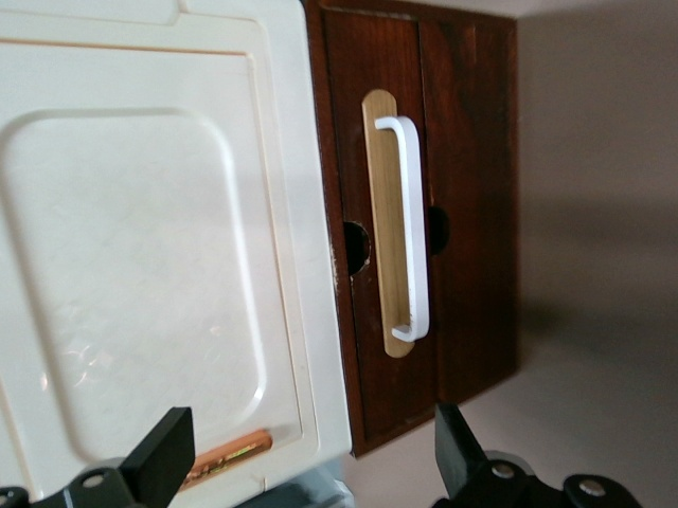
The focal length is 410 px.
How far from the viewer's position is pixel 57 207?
0.699 ft

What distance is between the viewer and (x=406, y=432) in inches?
14.80

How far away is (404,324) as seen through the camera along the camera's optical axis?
0.343 metres

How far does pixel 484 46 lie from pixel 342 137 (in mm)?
157

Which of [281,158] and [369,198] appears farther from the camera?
[369,198]

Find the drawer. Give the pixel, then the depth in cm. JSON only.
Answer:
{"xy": [465, 212], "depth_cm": 35.8}

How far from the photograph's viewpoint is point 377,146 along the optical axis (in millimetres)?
298

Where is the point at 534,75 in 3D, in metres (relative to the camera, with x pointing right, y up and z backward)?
(0.164, 0.157, -0.348)

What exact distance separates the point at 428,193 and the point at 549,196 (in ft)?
0.381

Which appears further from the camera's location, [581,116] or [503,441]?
[503,441]

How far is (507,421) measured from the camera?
0.465m

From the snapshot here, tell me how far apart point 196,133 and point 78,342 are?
0.445ft

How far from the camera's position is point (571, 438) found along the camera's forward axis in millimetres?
398

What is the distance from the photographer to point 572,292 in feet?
1.193

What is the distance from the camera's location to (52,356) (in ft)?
0.731

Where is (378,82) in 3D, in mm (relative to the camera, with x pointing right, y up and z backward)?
(26, 128, -295)

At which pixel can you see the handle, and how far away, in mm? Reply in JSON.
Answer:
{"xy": [413, 233], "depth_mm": 293}

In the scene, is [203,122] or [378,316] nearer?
[203,122]

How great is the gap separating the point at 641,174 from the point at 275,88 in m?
0.268
